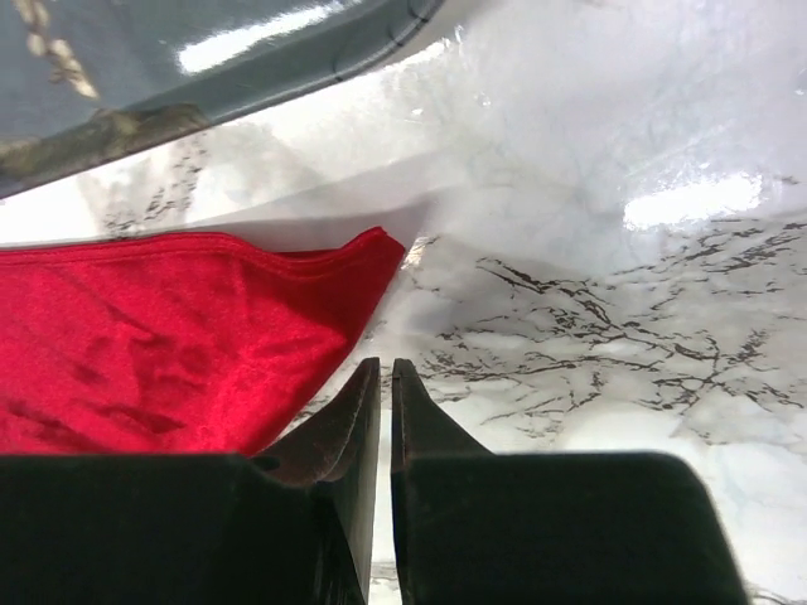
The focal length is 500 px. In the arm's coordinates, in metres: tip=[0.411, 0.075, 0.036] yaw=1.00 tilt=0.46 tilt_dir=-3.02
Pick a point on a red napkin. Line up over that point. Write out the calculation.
Red napkin: pixel (185, 340)
Spot straight below the gripper: (405, 336)
Offset right in the image ~ -0.088 m
Offset up in the image ~ -0.015 m
Image right, in the arm's axes = (cos(yaw), sin(yaw)) = (cos(1.00), sin(1.00)) = (0.540, 0.841)
Image up, in the arm's axes = (-sin(yaw), cos(yaw)) = (-0.841, 0.540)
Move = offset right * image right + offset up * image up = -0.088 * (0.540, 0.841) + (-0.015) * (-0.841, 0.540) = (-0.035, -0.082) m
Target = tip + move = (0.411, 0.075) + (-0.035, -0.082) = (0.376, -0.007) m
Length of the move = sqrt((-0.035)**2 + (-0.082)**2) = 0.089 m
Lined up already (within 0.02 m)? 0.089 >= 0.02, so no
